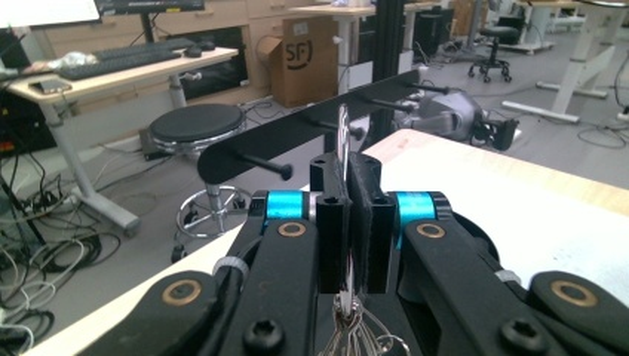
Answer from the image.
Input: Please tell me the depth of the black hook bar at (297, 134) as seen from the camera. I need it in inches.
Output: 8.5 inches.
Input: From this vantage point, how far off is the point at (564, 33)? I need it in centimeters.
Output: Looks like 421.7 centimeters.
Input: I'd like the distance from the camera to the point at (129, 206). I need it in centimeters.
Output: Somewhere near 152.9 centimeters.
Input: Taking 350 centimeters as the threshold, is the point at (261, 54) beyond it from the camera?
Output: nope
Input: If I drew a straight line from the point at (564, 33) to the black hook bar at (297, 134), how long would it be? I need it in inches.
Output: Around 217.4 inches, point to point.
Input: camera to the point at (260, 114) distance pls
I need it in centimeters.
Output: About 247.8 centimeters.
